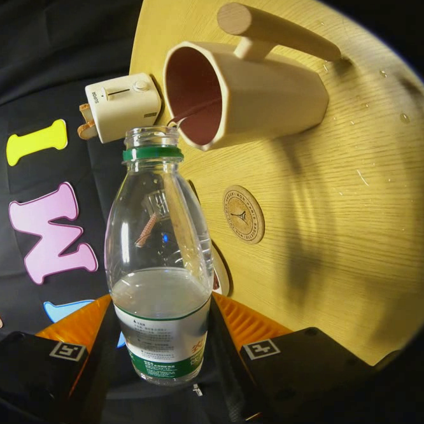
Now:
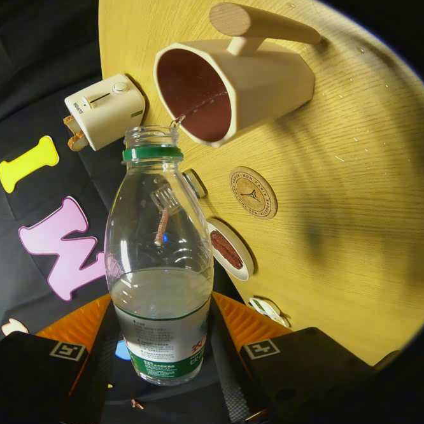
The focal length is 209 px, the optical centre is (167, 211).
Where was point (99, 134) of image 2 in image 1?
[109, 127]
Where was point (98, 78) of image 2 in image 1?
[124, 74]
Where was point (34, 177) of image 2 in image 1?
[38, 156]
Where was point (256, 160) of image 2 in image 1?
[252, 180]
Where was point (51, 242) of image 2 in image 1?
[38, 222]
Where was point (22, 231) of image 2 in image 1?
[13, 205]
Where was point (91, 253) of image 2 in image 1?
[74, 242]
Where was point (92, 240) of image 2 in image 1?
[78, 229]
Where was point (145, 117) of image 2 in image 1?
[158, 120]
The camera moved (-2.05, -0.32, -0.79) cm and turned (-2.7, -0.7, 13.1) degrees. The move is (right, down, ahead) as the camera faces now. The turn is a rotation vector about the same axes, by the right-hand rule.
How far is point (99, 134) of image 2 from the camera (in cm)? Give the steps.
Same point in image 1: (109, 127)
Lens distortion: too large to triangulate
Depth ≈ 41.6 cm
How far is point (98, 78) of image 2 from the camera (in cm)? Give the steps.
Same point in image 1: (124, 74)
Lens distortion: too large to triangulate
Depth ≈ 72.7 cm
